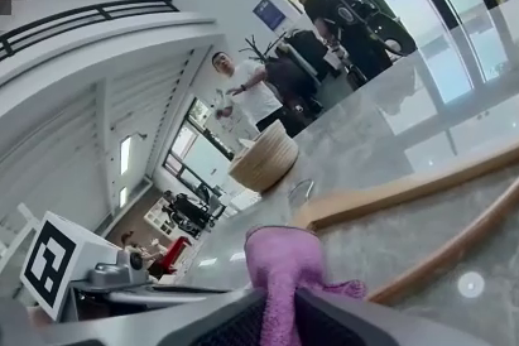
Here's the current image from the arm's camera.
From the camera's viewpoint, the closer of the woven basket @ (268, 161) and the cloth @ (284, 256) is the cloth.
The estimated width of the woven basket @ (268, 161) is 8.9 centimeters.
